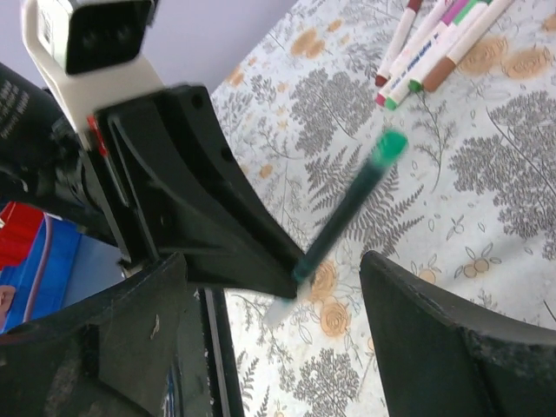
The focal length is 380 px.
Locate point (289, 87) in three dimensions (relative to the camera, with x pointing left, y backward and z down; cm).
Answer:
(-1.6, -51.1, -16.4)

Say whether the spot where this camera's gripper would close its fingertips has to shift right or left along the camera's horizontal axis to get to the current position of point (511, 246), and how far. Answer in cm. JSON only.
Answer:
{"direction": "right", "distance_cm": 15.3}

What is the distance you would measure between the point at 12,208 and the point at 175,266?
0.83m

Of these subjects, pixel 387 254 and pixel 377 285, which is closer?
pixel 377 285

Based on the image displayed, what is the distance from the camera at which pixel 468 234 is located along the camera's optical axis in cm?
26.3

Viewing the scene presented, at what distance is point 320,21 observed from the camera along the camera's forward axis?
532 millimetres

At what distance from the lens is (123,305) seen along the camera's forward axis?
0.294ft

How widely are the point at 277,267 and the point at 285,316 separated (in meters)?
0.18

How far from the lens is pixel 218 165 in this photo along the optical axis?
0.655 feet

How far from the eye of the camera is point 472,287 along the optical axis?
0.25 m

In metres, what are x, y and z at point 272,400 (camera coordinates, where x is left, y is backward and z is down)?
(0.005, -0.312, 0.161)

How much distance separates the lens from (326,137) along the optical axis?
413 mm

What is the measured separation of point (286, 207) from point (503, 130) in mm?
212

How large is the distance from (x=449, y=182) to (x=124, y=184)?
0.23m

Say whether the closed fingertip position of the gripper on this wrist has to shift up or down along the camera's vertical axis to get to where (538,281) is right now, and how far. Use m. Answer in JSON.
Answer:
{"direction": "down", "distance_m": 0.023}

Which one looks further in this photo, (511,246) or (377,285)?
(511,246)

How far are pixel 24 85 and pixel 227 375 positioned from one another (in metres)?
0.29

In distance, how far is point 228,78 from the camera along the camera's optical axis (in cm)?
66.6

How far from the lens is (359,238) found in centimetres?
32.5

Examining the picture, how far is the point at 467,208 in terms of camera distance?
27.2 centimetres

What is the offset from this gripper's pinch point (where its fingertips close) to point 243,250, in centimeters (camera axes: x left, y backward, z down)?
(1.5, -3.4, 0.0)

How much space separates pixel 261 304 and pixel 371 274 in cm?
25.3

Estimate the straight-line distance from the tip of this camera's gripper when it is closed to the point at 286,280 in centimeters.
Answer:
3.5

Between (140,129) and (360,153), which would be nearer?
(140,129)

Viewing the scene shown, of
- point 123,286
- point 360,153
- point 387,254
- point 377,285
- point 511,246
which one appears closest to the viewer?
point 123,286

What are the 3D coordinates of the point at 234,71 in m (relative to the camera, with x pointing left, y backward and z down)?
(0.078, -0.663, -0.241)

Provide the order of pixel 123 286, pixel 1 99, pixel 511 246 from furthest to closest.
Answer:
pixel 511 246, pixel 1 99, pixel 123 286
